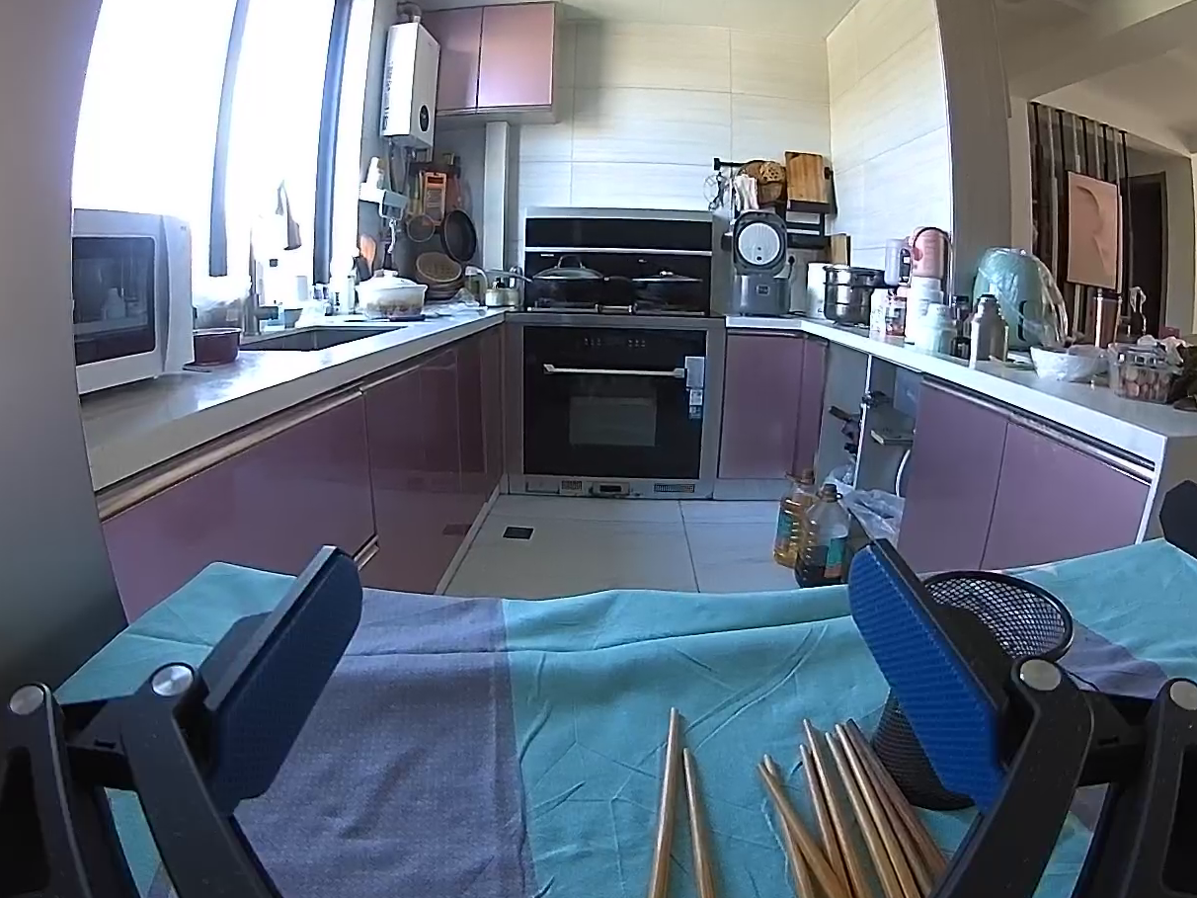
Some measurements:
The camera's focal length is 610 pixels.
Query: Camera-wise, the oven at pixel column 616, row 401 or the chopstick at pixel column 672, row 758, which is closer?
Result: The chopstick
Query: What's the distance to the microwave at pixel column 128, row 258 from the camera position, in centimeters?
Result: About 64.2 centimeters
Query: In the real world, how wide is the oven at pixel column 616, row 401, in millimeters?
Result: About 865 millimeters
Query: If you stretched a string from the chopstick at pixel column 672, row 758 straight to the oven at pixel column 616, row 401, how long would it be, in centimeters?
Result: About 223.3 centimeters
